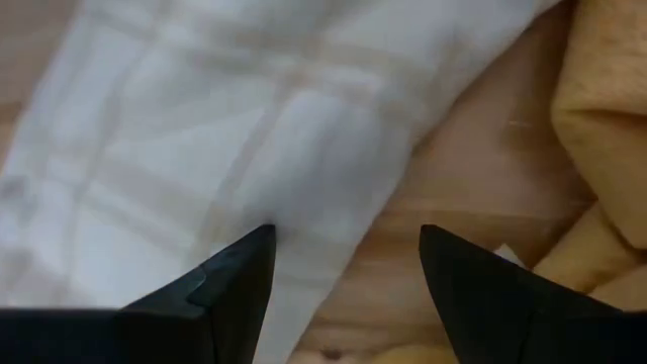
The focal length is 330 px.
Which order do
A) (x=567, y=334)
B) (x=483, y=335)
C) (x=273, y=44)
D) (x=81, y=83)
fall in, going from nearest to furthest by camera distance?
(x=567, y=334), (x=483, y=335), (x=273, y=44), (x=81, y=83)

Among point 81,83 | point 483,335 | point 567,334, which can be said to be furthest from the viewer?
point 81,83

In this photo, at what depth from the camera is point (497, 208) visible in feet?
0.403

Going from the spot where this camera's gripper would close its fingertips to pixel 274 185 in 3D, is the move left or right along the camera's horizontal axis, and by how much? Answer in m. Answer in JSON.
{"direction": "left", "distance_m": 0.025}

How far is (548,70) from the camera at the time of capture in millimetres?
118

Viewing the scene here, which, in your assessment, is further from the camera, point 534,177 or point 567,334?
point 534,177

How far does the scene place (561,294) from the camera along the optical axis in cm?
6.2

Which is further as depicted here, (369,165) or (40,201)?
(40,201)

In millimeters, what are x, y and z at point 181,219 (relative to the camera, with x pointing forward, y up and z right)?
(112, -13, -48)

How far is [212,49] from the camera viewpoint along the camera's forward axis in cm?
10.4

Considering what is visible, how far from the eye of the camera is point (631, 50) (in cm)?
7.9

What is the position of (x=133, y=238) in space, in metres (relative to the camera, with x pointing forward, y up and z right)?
(0.120, -0.021, -0.069)

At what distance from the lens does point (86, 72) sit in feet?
0.402

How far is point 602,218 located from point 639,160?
24 mm

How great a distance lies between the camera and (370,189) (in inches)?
4.25

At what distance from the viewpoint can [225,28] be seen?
0.100 meters

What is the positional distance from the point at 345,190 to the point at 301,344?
0.268 ft

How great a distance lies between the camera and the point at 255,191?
104 millimetres

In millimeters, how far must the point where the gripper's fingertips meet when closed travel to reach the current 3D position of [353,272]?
36

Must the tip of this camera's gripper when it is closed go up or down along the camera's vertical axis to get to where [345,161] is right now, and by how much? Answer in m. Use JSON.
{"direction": "up", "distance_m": 0.025}

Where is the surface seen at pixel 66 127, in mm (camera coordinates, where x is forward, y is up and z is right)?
(127, 21, -99)

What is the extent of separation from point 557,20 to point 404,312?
12.3cm

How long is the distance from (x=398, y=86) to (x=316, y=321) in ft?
0.341

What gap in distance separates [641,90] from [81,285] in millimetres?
194

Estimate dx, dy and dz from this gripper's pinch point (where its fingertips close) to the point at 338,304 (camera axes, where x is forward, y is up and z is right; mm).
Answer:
(32, -35, -3)

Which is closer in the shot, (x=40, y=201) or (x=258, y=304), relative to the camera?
(x=258, y=304)

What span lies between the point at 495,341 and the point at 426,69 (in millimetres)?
72
